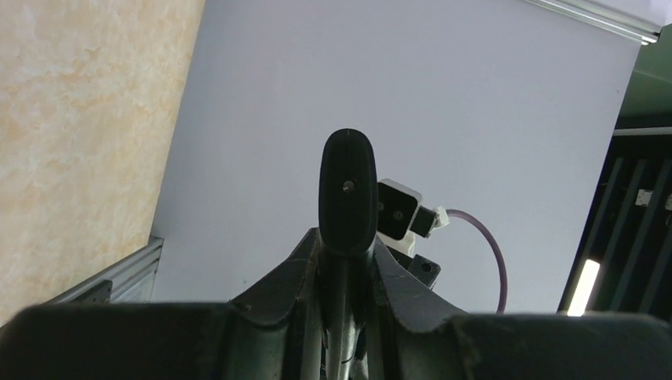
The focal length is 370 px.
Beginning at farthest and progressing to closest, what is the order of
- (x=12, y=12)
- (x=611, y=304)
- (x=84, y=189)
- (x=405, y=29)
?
(x=611, y=304) → (x=405, y=29) → (x=84, y=189) → (x=12, y=12)

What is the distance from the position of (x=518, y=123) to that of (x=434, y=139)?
199 mm

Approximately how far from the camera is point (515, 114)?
82.0cm

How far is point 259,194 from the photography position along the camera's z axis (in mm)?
794

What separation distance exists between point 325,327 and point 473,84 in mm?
803

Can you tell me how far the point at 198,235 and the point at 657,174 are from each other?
2.322 meters

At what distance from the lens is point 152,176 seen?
660mm

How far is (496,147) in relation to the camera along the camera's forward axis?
0.825 m

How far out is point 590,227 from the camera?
7.348 feet

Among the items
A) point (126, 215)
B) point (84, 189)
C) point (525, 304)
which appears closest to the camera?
point (84, 189)

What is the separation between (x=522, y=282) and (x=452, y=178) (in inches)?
12.20

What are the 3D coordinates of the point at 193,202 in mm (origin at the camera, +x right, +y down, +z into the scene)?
(-303, 26, 787)

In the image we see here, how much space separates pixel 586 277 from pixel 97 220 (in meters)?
2.546

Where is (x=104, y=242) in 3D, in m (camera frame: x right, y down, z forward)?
(-0.346, 0.078, 0.549)

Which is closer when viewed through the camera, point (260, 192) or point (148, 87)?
point (148, 87)

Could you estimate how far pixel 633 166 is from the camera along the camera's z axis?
2062 mm

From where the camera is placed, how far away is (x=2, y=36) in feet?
0.976

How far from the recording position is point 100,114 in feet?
1.492

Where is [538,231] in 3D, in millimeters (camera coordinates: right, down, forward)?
(480, 97, 854)

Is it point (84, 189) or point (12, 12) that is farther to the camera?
point (84, 189)

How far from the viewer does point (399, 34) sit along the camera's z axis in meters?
0.780

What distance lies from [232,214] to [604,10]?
92.9 centimetres

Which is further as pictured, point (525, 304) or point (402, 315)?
point (525, 304)
